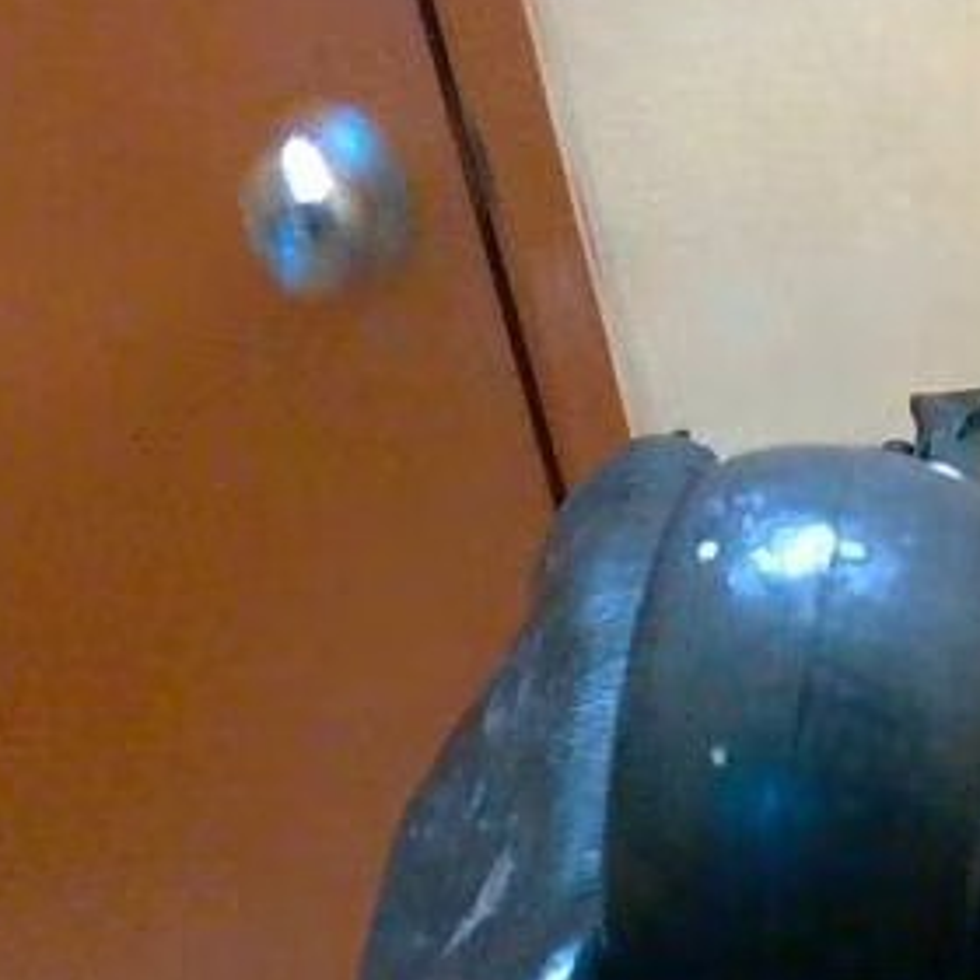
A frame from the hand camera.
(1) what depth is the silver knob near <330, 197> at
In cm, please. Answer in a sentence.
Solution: The silver knob near <330, 197> appears at a camera distance of 56.3 cm.
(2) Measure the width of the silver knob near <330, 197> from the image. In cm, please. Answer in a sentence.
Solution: The true width of the silver knob near <330, 197> is 6.4 cm.
